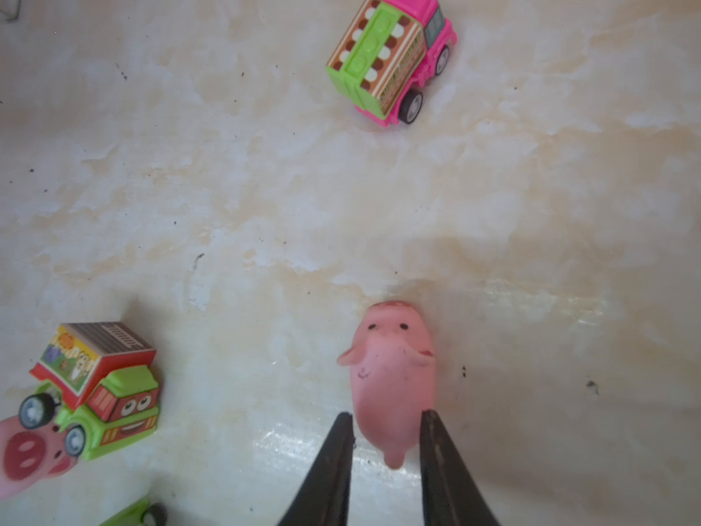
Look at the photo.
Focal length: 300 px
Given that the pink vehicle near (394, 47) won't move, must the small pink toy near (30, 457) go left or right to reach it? Right.
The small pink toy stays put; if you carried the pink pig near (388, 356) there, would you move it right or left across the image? Left.
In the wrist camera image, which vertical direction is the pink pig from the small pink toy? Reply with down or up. Up.
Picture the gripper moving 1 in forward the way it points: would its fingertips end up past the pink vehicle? No.
